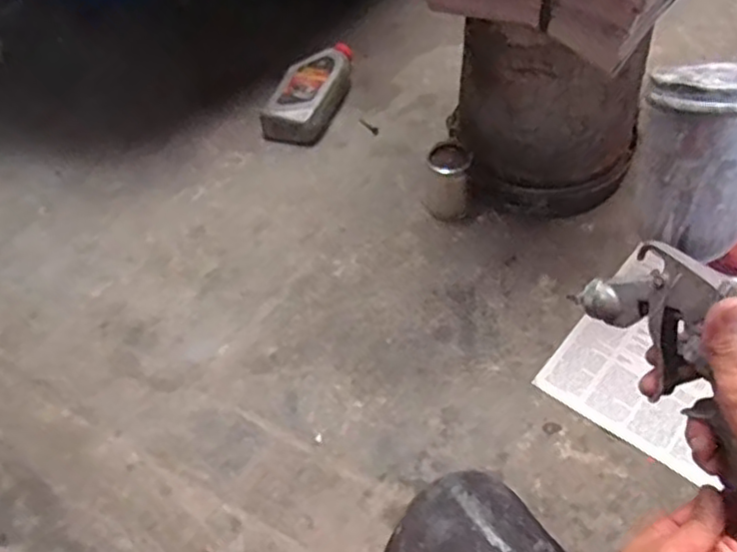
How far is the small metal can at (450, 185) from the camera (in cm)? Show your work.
Edges: (449, 139), (445, 222)
True size ≈ 13.4 cm
Apparent size = √((449 − 445)² + (222 − 139)²) = 83 px
Focal length ≈ 670 px
Depth = focal length × true size ÷ apparent size = 670 × 13.4 ÷ 83 = 108.2 cm
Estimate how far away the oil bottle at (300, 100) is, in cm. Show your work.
Edges: (343, 44), (279, 142)
True size ≈ 22.6 cm
Apparent size = √((343 − 279)² + (142 − 44)²) = 117 px
Depth = focal length × true size ÷ apparent size = 670 × 22.6 ÷ 117 = 129.4 cm
